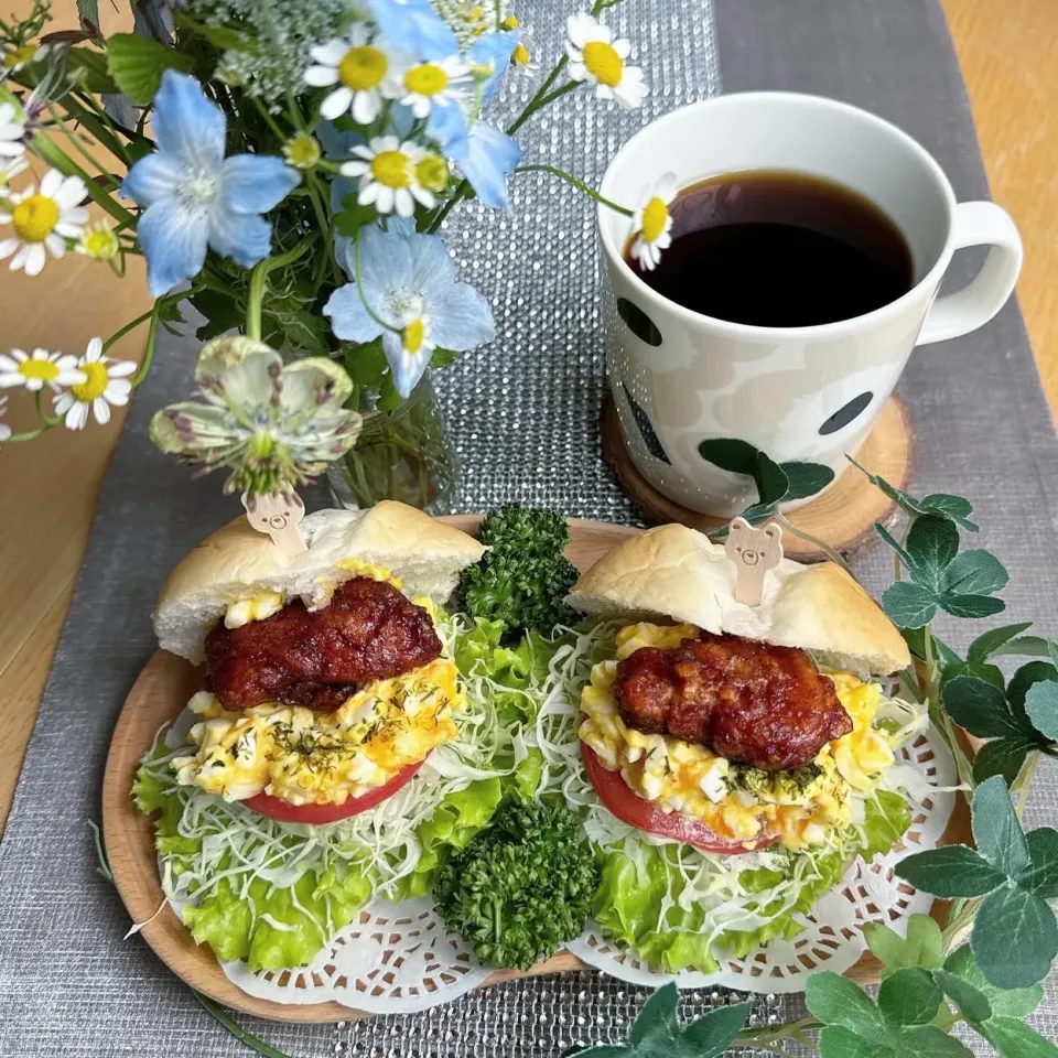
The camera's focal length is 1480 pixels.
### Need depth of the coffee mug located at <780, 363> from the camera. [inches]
14.2 in

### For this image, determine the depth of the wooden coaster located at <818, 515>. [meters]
0.428 m

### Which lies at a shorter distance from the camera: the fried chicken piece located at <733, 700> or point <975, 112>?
the fried chicken piece located at <733, 700>

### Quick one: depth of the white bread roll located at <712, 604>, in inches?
14.6 in

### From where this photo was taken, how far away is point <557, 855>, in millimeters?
369 mm

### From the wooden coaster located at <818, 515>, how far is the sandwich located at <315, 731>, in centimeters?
15.7 cm

